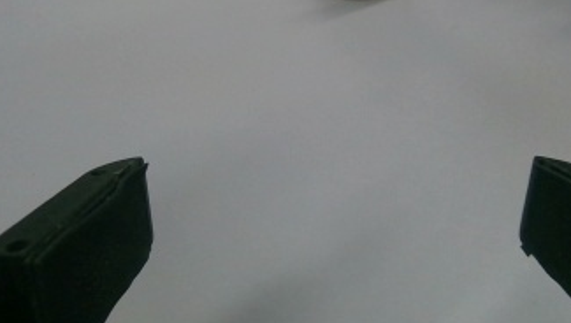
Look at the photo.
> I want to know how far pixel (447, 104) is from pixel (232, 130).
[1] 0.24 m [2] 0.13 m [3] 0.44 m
2
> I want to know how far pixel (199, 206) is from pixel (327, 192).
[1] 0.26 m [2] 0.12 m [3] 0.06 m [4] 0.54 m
3
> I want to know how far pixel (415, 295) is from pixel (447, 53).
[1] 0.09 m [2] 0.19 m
2
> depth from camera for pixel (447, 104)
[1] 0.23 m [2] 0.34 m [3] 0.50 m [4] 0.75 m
1
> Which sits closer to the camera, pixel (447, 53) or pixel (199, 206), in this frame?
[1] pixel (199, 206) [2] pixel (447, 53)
1
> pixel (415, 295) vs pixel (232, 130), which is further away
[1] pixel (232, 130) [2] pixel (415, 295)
1
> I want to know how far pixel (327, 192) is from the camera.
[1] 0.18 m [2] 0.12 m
1
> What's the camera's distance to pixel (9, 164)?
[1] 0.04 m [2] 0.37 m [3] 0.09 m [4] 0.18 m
4
